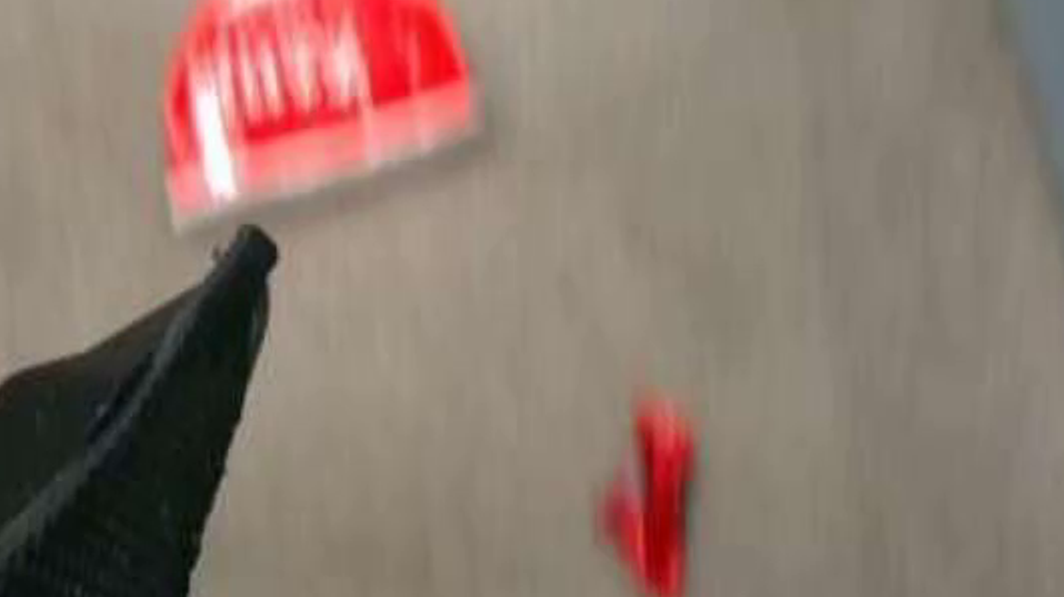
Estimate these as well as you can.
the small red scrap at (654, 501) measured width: 3.6 cm.
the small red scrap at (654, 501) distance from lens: 40.3 cm.
